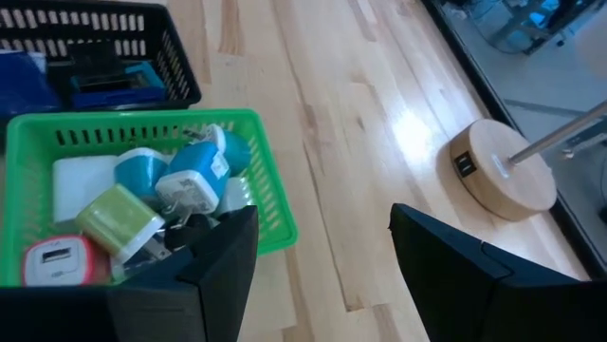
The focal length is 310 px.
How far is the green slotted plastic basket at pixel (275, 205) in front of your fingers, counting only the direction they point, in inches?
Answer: Around 4.0 in.
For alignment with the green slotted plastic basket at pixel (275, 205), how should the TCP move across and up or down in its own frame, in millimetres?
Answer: Left 30 mm, down 47 mm.
